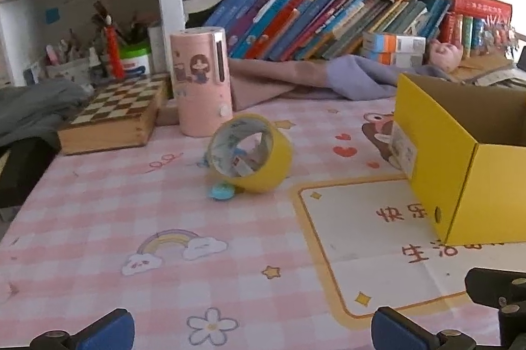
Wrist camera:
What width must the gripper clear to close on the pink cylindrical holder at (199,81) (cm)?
~8.6 cm
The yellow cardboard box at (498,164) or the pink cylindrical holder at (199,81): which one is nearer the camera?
the yellow cardboard box
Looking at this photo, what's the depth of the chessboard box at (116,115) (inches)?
~21.1 in
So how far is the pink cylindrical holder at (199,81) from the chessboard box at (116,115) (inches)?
~5.8 in
